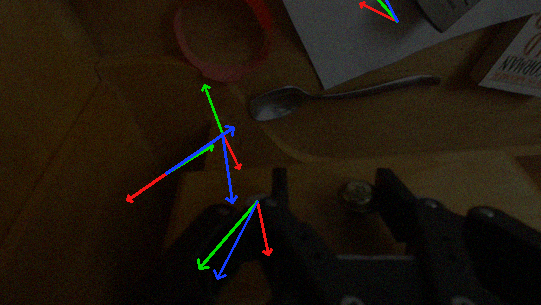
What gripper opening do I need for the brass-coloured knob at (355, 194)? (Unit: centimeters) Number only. 1.8
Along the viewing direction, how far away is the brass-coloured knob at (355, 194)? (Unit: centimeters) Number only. 16.2
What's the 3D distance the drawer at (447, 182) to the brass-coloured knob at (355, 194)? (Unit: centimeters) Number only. 5.9
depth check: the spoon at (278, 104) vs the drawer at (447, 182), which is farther spoon
